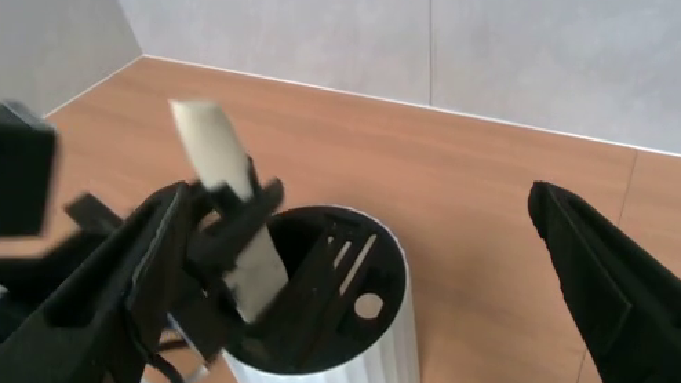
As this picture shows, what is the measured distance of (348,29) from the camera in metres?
0.814

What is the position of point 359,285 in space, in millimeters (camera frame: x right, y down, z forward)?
(14, 71, 335)

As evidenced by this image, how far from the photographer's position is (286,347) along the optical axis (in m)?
0.305

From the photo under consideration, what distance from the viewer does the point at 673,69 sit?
0.595 m

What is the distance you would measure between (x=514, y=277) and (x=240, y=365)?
385mm

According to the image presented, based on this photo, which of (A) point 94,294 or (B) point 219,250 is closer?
(A) point 94,294

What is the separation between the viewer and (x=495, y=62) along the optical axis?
2.337 feet

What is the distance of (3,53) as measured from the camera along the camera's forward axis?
3.014 ft

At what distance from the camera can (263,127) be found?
90.2 centimetres

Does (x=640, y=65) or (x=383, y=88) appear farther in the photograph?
(x=383, y=88)

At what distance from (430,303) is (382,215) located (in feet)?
0.543

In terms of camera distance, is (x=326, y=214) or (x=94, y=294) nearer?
(x=94, y=294)

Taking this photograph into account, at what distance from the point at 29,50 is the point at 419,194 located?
89.1 centimetres

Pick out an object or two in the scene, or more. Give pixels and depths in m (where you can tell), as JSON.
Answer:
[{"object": "holder", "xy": [348, 357], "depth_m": 0.293}, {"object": "handle", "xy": [214, 150]}]

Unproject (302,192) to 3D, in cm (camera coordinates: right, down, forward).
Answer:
(-6.2, 0.1, 73.9)

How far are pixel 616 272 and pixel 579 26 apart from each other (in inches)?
24.96

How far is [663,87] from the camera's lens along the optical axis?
613 mm

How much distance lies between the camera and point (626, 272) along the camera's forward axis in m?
0.096
